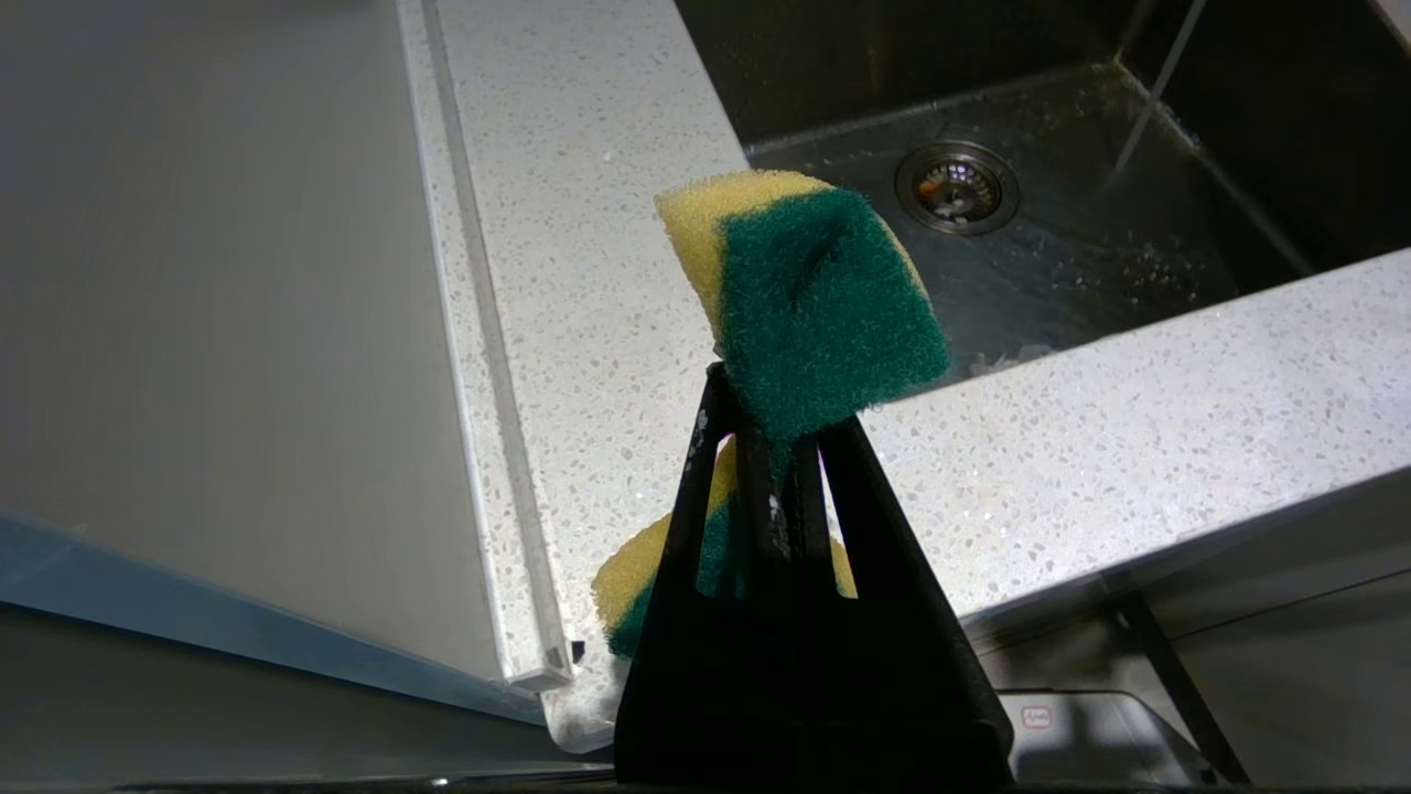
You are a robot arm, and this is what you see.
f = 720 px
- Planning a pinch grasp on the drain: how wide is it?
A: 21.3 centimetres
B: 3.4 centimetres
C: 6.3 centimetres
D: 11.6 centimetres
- D
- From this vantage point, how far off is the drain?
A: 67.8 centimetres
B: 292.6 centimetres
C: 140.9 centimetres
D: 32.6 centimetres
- A
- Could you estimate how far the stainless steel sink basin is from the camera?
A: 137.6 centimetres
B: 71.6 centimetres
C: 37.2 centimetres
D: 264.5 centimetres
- B
